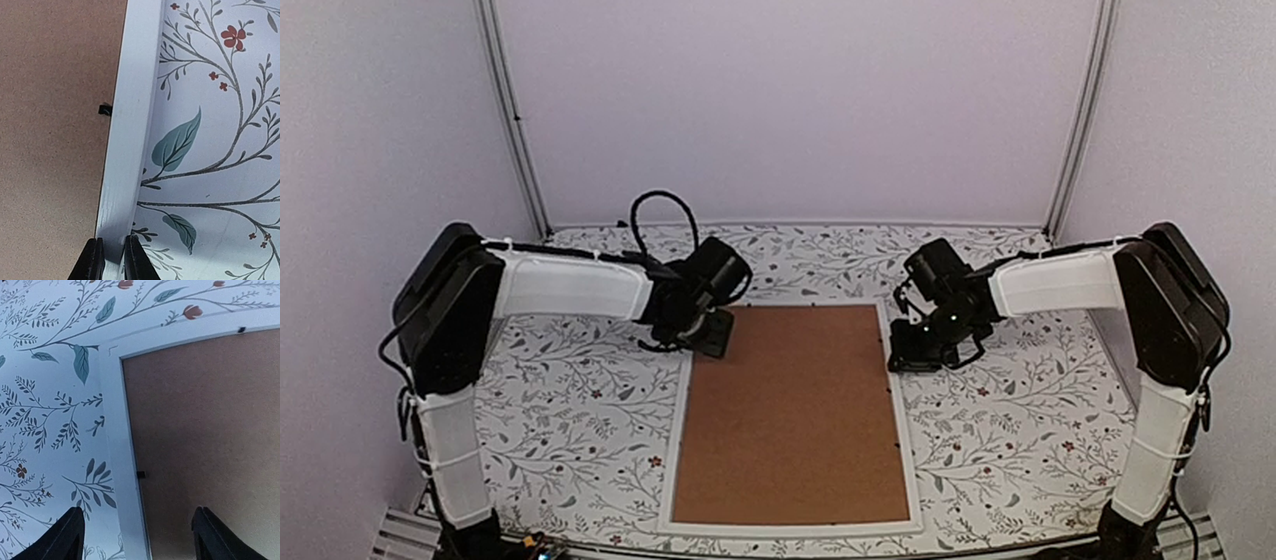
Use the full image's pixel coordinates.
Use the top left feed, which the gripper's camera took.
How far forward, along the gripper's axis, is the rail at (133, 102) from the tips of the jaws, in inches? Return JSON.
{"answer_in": 1.1}
